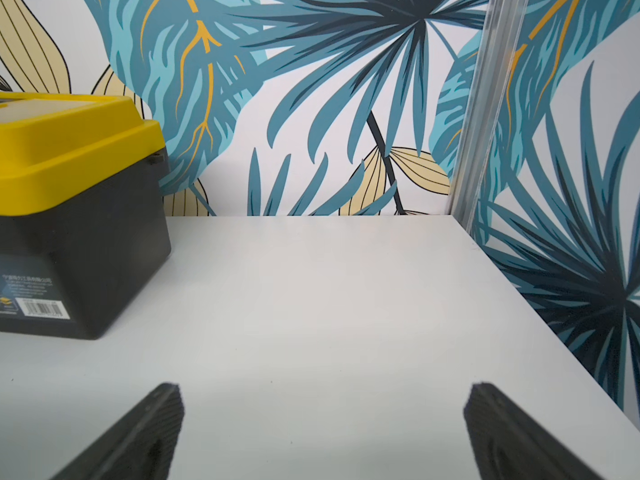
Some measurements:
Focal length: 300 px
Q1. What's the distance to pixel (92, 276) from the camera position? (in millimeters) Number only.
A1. 267

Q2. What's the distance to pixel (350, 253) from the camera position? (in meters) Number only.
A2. 0.415

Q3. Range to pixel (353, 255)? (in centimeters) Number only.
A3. 40.9

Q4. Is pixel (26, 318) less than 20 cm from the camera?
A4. no

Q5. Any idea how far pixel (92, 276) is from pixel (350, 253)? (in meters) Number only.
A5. 0.281

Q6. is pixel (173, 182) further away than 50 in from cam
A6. no

